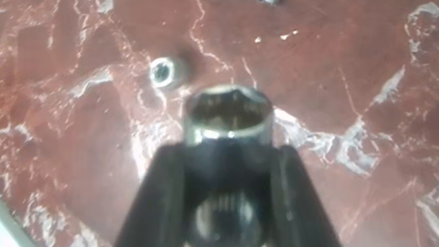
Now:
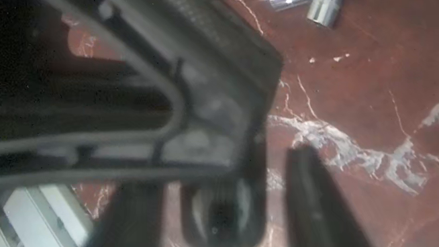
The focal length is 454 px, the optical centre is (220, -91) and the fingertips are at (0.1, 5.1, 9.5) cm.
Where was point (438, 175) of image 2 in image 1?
[391, 154]
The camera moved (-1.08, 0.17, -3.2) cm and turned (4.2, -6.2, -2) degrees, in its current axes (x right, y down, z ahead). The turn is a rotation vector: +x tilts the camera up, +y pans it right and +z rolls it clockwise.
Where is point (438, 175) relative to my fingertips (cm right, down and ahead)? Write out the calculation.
In image 1: (391, 154)
Lens distortion: small
With the camera's turn undone = (391, 154) rotated by (-4.2, 6.2, 2) degrees = (449, 220)
Parallax in y = 220 - 175 = 45 px
Pixels from centre = 220 - (-91) = 311 px
Depth = (focal length · move down - pixels from centre · move ahead) / parallax = (454 · 0.17 - 311 · (-3.2)) / 45 = (77.18 - (-995.2)) / 45 = 1072.38 / 45 = 23.8 cm
Right of the camera ≈ 11.5 cm
Down from the camera ≈ 13.0 cm
Offset = (right, down, depth) - fingertips = (11.5, 13.0, 23.8) - (0.1, 5.1, 9.5) = (11.4, 7.9, 14.3) cm
Between the fingers? no
